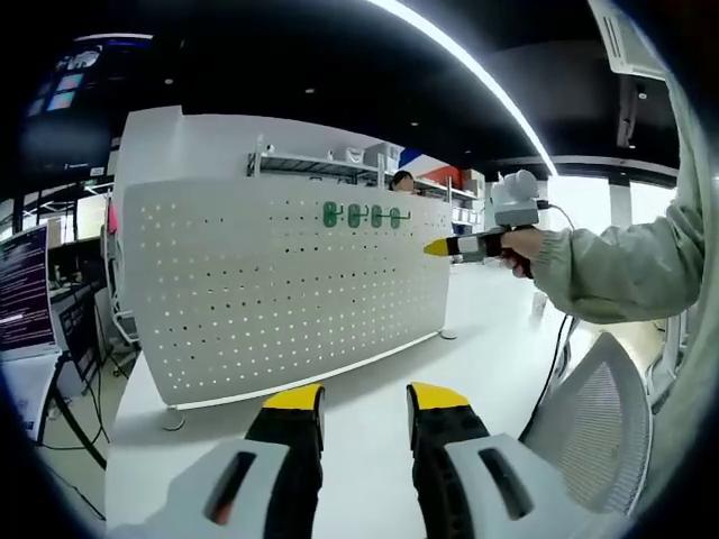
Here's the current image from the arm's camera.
| depth at the board at pixel (x=281, y=293) | 37 cm |
| estimated 3D distance, the board at pixel (x=281, y=293) to the white table at pixel (x=371, y=416) | 25 cm |
| range offset the surface at (x=420, y=182) behind the surface at (x=236, y=426) | 313 cm |
| depth at the white table at pixel (x=371, y=416) | 34 cm |
| measured depth of the surface at (x=371, y=267) | 47 cm |
| the surface at (x=211, y=416) range from camera | 29 cm |
